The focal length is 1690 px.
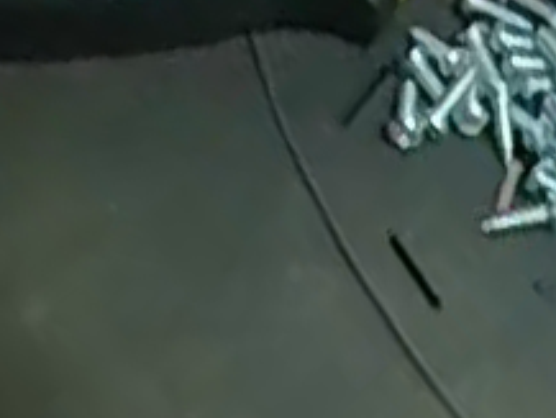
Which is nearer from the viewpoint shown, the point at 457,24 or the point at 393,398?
the point at 393,398

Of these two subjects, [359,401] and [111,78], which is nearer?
[359,401]

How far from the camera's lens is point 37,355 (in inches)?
9.83

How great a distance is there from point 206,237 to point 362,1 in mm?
53

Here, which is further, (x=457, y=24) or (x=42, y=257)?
(x=457, y=24)

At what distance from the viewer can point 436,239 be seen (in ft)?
0.88

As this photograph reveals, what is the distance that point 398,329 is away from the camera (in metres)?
0.25

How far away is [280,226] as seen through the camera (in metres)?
0.26

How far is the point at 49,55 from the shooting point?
0.965 ft

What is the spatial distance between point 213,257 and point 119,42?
0.06 m

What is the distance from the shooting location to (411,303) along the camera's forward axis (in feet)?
0.85

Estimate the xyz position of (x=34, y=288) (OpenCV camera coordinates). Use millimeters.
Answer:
(-36, 12, 256)

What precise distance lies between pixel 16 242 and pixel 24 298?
1.2 cm

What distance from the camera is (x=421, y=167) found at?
27.6 cm

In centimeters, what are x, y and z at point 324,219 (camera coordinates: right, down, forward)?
(0.7, 0.2, 26.6)

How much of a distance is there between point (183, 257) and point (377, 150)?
0.04m

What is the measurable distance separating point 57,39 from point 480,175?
0.251ft

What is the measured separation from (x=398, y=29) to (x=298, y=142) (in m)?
0.03

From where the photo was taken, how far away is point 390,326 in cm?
25.4

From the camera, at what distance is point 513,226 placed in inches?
10.48

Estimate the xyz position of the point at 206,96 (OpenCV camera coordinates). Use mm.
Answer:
(-12, -19, 284)
